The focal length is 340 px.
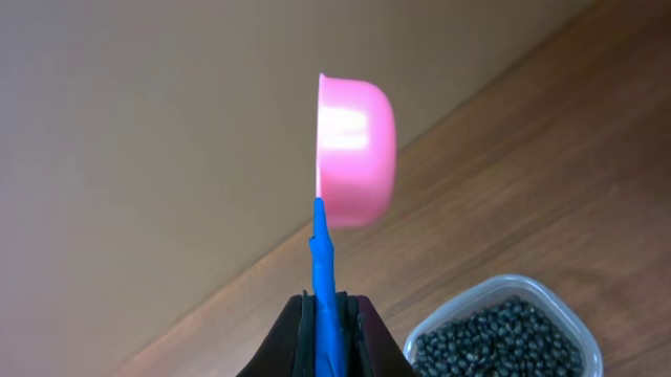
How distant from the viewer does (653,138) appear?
0.390m

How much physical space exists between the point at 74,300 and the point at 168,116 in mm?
384

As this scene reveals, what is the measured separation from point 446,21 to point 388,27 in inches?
3.55

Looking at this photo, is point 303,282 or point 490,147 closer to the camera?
point 490,147

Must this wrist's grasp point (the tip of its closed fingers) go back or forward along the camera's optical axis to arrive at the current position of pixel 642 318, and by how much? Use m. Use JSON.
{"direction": "forward", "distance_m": 0.222}

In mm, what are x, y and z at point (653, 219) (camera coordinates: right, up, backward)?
(335, -33, -351)

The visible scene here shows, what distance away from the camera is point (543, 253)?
1.281 feet

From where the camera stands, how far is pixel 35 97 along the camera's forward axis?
1.230ft

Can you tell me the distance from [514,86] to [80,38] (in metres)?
0.584

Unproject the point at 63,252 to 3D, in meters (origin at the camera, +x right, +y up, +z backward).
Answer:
(-0.403, -0.098, -0.505)

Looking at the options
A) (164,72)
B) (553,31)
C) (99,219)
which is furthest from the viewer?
(553,31)

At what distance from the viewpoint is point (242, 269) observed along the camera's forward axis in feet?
2.152

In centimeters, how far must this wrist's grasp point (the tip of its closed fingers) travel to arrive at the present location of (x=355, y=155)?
7.1

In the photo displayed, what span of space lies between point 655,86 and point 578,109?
8.0cm

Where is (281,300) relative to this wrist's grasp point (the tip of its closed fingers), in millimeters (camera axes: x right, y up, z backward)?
(-84, -154, -474)

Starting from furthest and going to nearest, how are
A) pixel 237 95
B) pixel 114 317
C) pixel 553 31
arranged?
pixel 114 317
pixel 553 31
pixel 237 95

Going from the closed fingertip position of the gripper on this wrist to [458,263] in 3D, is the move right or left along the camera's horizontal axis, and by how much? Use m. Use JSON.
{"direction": "right", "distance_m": 0.164}

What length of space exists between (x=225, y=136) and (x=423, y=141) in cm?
32.1

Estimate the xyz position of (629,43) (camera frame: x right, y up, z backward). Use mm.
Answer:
(413, 200, -467)

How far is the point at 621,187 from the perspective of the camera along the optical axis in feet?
1.252

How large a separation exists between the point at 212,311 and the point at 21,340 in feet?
1.040

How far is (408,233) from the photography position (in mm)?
503

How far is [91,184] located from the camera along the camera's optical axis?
1.491 feet

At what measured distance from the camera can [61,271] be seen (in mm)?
524

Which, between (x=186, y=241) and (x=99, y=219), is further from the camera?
(x=186, y=241)

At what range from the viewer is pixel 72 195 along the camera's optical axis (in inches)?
17.92

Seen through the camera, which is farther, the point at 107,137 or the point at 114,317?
the point at 114,317
